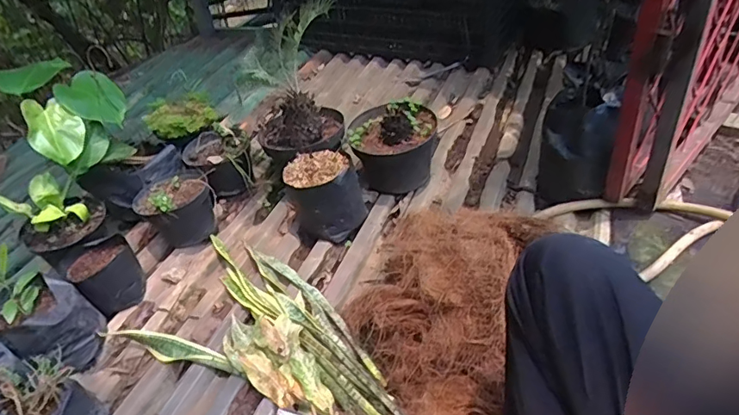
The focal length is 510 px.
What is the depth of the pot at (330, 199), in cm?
115.3
